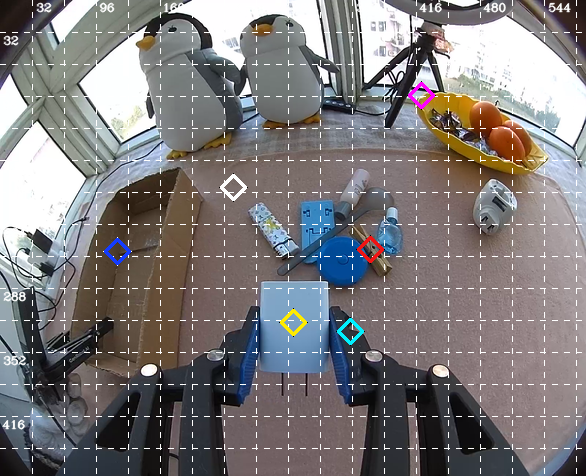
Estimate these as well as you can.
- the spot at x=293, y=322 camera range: 106 mm.
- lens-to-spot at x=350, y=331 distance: 96 mm.
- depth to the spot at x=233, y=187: 310 mm.
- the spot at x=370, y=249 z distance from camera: 217 mm.
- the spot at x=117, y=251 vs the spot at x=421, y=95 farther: The spot at x=421, y=95.
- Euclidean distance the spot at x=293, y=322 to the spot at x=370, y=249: 140 mm.
